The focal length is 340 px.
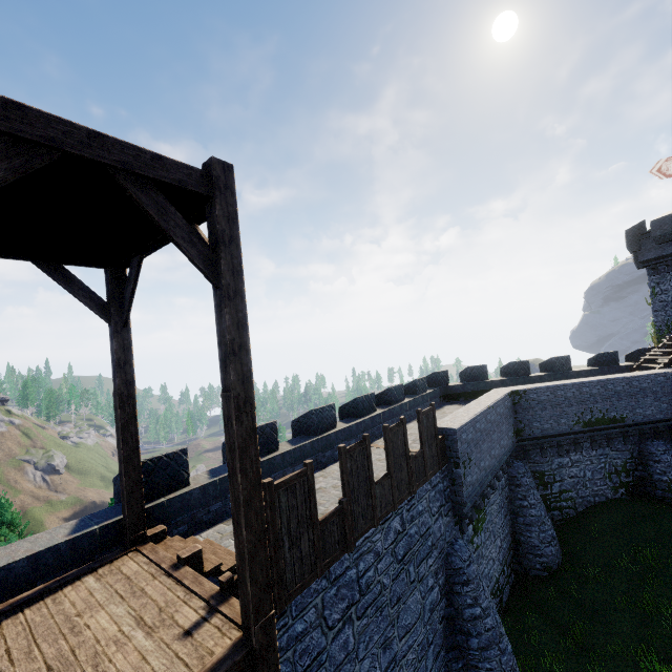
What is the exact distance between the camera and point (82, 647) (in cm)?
431

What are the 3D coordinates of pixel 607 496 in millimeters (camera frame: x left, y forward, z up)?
(-14995, 18562, -8846)

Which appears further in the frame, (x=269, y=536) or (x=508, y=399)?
(x=508, y=399)

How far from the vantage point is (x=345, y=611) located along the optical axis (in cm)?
707

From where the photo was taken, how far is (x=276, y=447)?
1082cm

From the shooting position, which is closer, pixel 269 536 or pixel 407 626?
pixel 269 536

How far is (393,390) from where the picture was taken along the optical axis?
16.9 meters

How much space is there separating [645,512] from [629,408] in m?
5.16

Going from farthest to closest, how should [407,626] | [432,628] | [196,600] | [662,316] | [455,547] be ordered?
[662,316]
[455,547]
[432,628]
[407,626]
[196,600]

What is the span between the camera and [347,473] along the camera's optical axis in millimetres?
7410

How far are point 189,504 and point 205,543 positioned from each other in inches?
51.1

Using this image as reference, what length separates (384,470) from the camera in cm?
1103

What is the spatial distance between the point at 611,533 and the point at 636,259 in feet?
69.9

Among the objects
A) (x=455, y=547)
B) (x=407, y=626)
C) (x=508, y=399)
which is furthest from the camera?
(x=508, y=399)

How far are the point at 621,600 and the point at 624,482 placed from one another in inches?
295

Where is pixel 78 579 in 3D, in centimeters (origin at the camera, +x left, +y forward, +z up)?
(442, 577, -417)

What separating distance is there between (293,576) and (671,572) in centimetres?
1711

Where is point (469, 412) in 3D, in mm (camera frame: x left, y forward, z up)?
(-5444, 13664, -3096)

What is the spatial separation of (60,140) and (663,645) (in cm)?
1977

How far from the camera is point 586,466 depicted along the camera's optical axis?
1852cm

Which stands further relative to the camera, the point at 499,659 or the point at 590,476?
the point at 590,476

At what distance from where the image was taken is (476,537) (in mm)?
13211

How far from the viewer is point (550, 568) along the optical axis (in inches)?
627
